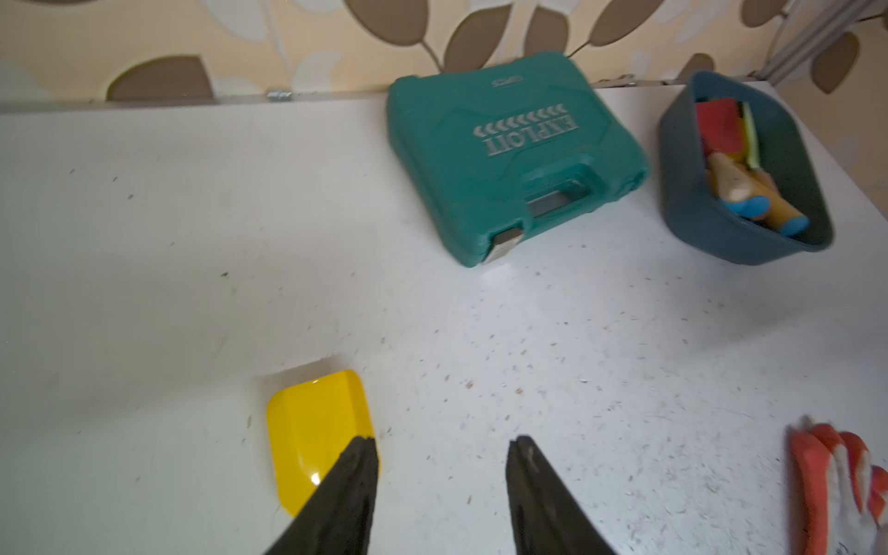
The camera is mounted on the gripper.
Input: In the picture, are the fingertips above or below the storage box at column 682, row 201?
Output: below
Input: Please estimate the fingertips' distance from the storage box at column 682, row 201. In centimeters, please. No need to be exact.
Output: 40 centimetres
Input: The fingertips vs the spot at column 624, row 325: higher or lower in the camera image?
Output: lower
